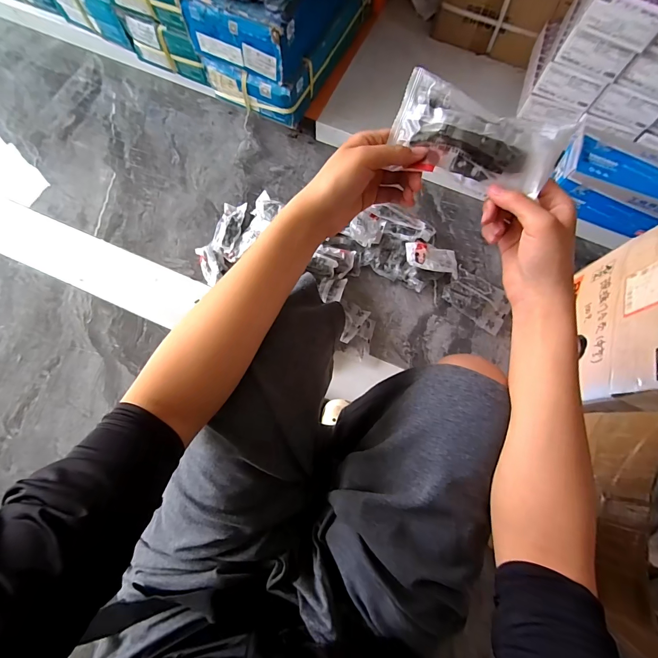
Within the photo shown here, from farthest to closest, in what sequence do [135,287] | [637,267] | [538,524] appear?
1. [135,287]
2. [637,267]
3. [538,524]

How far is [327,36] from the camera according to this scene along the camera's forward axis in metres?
0.871

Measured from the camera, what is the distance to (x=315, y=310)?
0.336 m

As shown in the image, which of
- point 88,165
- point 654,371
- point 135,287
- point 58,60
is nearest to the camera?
point 654,371

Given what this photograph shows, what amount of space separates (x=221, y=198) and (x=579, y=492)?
3.033 feet

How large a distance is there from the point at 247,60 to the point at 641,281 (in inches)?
35.55

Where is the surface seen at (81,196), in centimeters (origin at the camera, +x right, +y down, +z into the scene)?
(-64.2, -34.4, 89.0)

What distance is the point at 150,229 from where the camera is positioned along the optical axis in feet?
2.838

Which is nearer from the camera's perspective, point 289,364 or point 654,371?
point 289,364

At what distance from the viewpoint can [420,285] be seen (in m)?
0.797

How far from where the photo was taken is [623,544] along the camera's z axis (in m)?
0.391

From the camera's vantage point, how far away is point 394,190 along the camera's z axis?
0.343 meters

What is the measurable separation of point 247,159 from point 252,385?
840 millimetres

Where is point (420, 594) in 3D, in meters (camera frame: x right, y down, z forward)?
(0.085, 0.247, 0.319)

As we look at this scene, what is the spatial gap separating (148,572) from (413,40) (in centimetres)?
143.1

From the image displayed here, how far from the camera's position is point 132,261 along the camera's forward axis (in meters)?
0.841

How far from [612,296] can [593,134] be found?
1.577 feet

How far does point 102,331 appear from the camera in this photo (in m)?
0.777

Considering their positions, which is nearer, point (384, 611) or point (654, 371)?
point (384, 611)

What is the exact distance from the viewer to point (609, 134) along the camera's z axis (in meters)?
0.808

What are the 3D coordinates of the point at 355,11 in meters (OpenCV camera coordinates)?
(0.074, -0.895, 0.965)

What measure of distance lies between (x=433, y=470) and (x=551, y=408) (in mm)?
109

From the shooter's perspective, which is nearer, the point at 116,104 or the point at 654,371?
the point at 654,371
